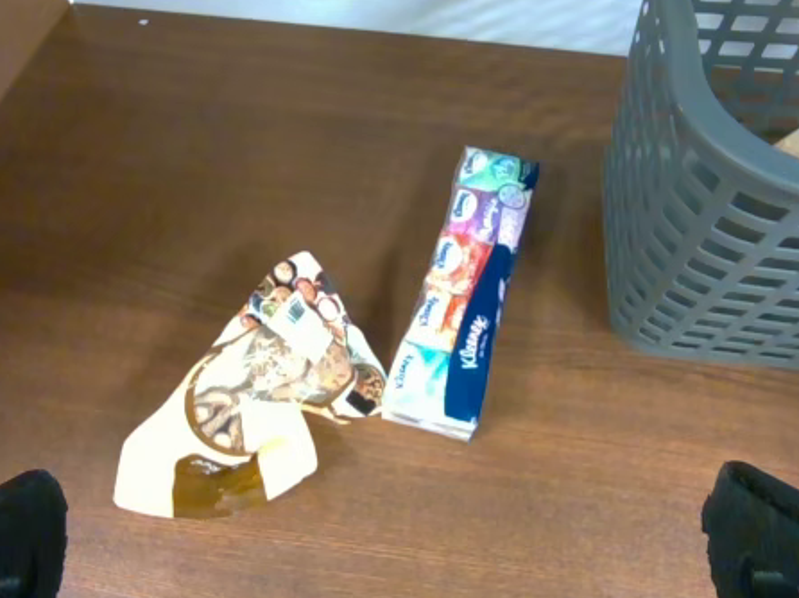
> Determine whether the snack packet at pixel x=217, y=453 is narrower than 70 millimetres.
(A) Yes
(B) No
B
